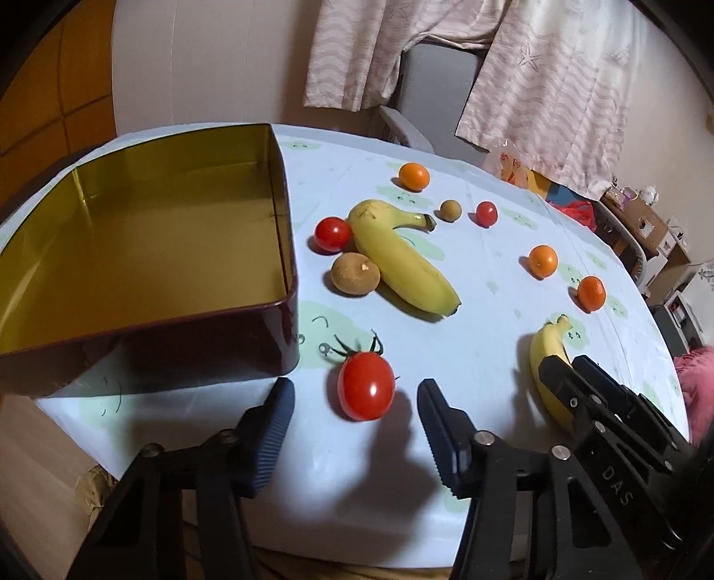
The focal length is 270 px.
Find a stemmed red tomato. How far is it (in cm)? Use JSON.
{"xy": [365, 387], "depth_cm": 11.3}
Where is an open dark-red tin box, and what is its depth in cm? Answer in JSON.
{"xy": [179, 357], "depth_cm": 9.2}
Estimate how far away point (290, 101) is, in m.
0.94
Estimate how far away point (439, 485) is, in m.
0.11
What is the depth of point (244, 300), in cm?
15.5
